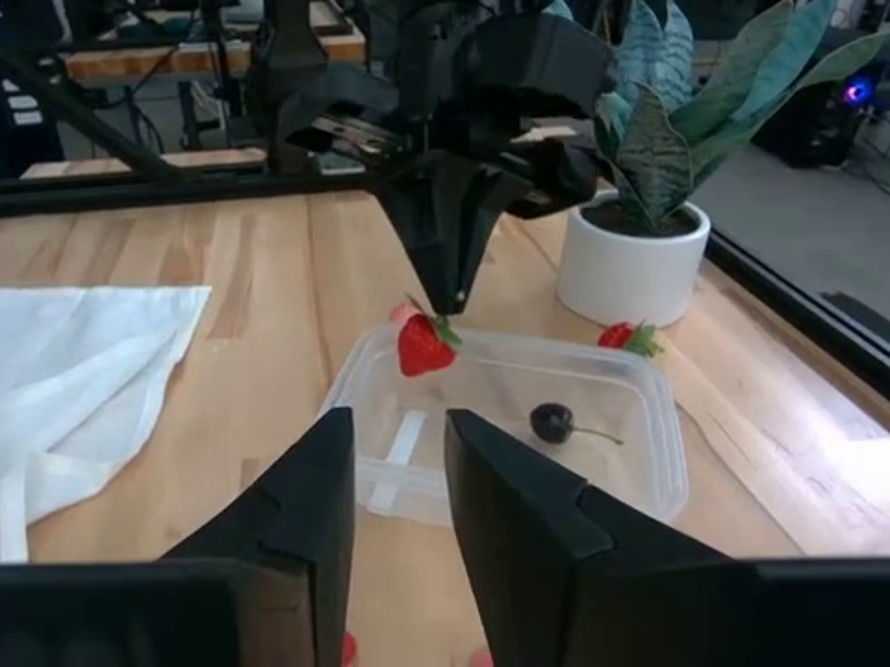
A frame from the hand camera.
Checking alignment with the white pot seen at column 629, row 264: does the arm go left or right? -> Right.
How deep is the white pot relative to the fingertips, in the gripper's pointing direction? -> 32.2 centimetres.
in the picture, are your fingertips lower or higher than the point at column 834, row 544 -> Higher.
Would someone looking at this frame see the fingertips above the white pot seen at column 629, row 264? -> No.
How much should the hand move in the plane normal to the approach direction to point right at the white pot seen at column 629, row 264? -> Right 18.3 centimetres, down 4.9 centimetres.
